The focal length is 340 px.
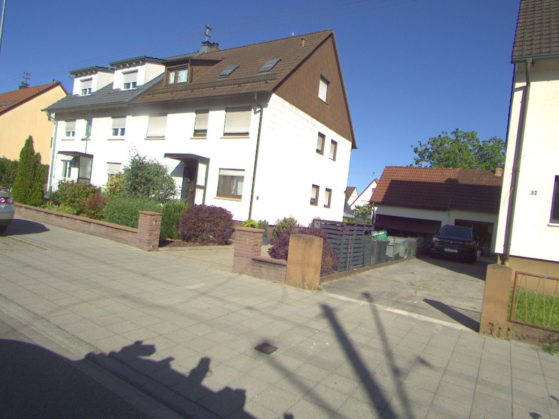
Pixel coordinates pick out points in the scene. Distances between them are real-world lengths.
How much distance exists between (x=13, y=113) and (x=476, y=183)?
38714 mm

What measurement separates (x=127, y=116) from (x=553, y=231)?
20.4 meters

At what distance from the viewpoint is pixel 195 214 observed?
10.8 m

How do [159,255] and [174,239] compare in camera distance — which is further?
[174,239]

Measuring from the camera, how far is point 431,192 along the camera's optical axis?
23421 mm

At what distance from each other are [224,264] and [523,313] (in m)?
6.21

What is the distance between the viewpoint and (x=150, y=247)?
907 cm

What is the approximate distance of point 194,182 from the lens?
683 inches

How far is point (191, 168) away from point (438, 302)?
13523 millimetres

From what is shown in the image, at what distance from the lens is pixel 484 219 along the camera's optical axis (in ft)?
68.8

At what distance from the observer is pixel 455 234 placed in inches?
682

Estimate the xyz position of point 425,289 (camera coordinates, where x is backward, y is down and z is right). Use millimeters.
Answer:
(-7716, 1773, 3357)

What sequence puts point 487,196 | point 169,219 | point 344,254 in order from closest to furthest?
1. point 344,254
2. point 169,219
3. point 487,196

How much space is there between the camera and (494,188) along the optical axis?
21935mm

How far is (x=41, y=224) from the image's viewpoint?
39.5ft

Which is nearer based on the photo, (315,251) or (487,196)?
(315,251)

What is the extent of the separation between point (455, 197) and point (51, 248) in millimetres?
22154

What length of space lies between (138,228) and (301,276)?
6.89 metres

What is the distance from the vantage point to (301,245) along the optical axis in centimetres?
649

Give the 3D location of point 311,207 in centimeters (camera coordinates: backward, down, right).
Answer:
(-1830, -9, 174)

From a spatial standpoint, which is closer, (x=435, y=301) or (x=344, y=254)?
(x=435, y=301)

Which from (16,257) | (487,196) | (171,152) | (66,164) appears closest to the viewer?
(16,257)

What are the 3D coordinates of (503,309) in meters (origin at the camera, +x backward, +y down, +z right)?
(-4.65, 1.35, 3.15)
